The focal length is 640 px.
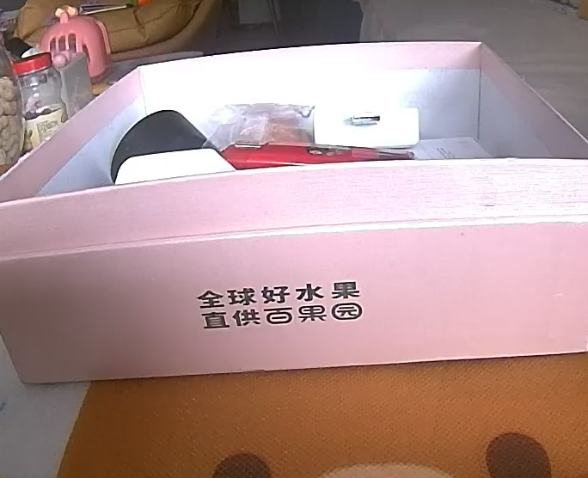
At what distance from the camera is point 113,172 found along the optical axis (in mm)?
290

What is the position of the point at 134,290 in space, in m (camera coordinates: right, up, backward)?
(-0.048, -0.014, -0.189)

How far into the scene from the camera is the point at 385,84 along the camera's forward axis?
0.34 meters

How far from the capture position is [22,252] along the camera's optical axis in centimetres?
18.7

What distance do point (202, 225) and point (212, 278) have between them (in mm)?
17

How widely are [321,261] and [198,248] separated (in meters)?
0.04

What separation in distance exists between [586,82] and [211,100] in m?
0.67

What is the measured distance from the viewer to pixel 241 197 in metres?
0.17

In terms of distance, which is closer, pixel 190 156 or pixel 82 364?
pixel 82 364

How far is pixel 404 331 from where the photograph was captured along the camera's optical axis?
0.19 m

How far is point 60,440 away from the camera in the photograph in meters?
0.18

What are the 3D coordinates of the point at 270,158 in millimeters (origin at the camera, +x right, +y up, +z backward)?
(-10, 33, -264)

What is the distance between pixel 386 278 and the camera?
18.2cm

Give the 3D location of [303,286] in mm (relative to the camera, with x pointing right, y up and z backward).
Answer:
(3, -14, -185)

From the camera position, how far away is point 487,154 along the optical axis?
313 mm

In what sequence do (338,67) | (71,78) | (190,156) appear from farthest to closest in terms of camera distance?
(71,78)
(338,67)
(190,156)

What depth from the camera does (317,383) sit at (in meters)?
0.19

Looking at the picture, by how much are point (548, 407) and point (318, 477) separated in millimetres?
70

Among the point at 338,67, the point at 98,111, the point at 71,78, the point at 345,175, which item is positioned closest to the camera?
the point at 345,175

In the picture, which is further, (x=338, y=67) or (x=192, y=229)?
(x=338, y=67)

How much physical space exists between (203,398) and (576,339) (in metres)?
0.12

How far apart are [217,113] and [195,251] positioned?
0.594ft

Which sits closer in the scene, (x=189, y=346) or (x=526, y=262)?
(x=526, y=262)
